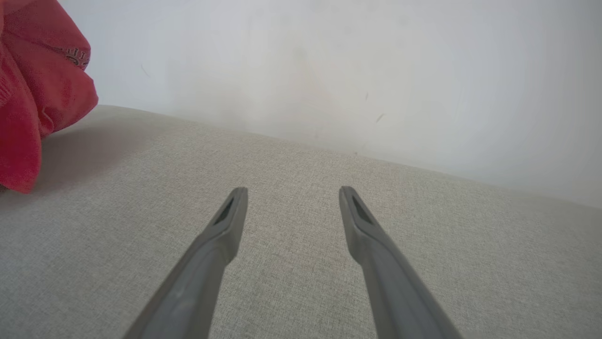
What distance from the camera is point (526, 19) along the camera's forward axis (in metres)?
0.28

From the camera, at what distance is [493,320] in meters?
0.15

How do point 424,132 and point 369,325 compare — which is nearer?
point 369,325

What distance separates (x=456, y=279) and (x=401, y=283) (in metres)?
0.16

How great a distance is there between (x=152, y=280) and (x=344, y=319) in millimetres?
139

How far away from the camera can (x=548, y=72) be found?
11.97 inches

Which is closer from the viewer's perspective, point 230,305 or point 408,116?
point 230,305

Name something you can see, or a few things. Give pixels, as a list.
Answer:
- garment (33, 108)

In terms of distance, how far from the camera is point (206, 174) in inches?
10.22

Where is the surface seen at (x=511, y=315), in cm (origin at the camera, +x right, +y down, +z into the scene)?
(15.3, 10.5, 15.5)

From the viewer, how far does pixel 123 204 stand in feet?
0.72

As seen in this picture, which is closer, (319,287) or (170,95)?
(319,287)

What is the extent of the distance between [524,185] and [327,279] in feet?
1.50

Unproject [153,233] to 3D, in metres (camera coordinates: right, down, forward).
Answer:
(-0.126, 0.055, 0.196)

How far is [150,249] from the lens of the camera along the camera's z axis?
0.18 m

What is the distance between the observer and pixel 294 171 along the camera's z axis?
278 mm

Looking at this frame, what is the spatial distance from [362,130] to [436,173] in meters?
0.17

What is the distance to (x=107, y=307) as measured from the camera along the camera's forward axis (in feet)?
0.49
